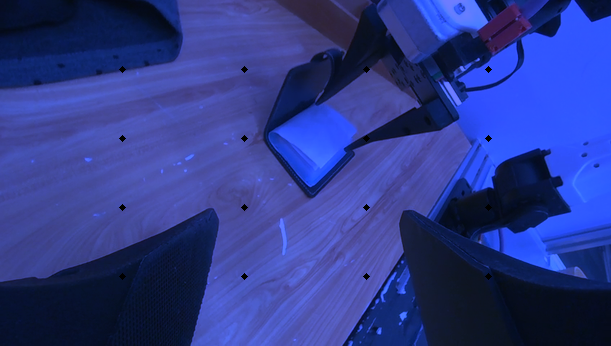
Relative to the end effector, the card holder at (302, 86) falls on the left.
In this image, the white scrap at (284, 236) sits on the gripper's left.
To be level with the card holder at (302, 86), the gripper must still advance 17.2 centimeters.
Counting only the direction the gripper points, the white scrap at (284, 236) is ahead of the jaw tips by 5.9 centimeters.
